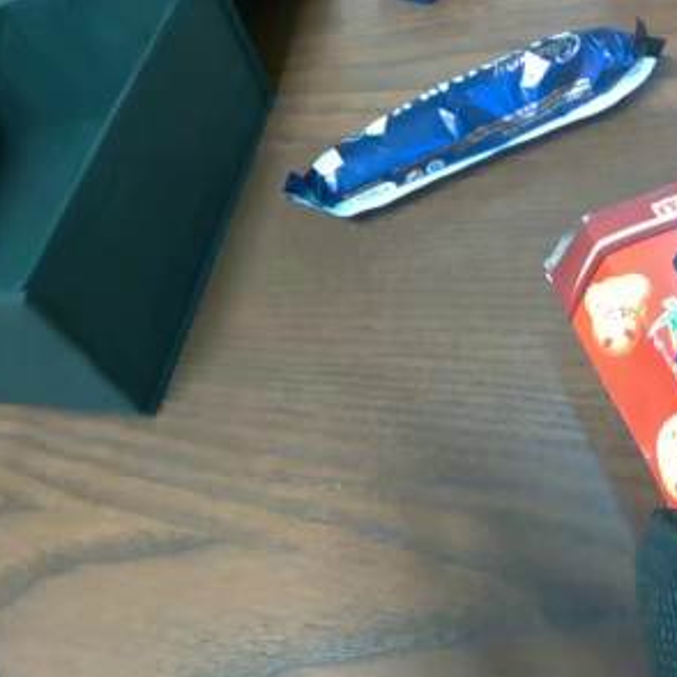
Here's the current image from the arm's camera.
For a two-finger grasp, how wide is the small blue packet near (539, 90) in m?
It measures about 0.032 meters.
Estimate the actual length of the small blue packet near (539, 90). [m]
Around 0.146 meters long.
